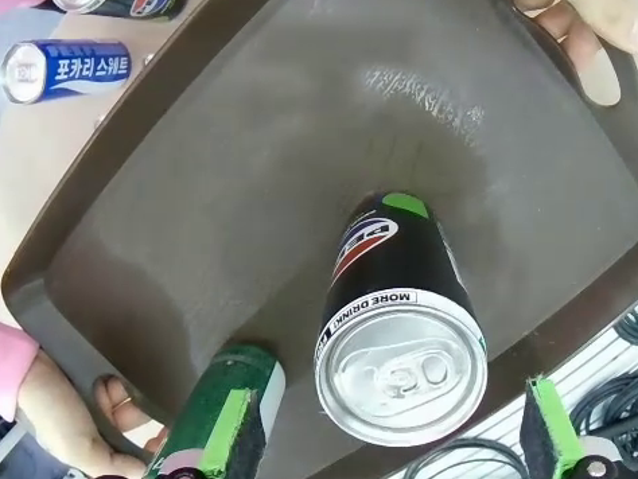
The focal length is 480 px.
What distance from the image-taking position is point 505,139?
0.958 ft

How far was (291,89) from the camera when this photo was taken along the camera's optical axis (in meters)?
0.291

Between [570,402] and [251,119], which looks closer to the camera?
[251,119]

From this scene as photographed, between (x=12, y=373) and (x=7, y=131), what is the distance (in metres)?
0.320

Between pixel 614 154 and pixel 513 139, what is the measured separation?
76 mm

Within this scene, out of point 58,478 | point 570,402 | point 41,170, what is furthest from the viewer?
point 58,478

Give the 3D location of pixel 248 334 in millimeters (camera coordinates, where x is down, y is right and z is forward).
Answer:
(67, -50, 335)

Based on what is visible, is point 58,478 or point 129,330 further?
point 58,478

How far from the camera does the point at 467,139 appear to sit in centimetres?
29.4

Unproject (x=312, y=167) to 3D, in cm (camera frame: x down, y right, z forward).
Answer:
(-4.5, -0.4, 30.3)

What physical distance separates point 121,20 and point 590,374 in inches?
29.62

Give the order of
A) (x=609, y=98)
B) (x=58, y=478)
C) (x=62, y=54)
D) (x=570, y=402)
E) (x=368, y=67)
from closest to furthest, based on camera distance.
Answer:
(x=368, y=67)
(x=62, y=54)
(x=609, y=98)
(x=570, y=402)
(x=58, y=478)

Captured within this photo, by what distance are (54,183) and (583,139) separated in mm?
503

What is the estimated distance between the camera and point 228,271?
0.323 metres

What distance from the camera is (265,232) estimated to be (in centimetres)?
31.5

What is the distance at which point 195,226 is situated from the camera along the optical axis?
31.6 cm

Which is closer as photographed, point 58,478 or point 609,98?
point 609,98

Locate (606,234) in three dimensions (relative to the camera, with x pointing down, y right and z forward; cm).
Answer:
(-0.6, 20.3, 30.3)

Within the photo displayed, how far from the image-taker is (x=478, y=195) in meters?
0.303

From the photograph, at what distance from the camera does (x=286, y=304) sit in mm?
328

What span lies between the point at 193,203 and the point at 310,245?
8.2 centimetres

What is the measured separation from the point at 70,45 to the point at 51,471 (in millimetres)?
2406

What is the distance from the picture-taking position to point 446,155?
29.8cm
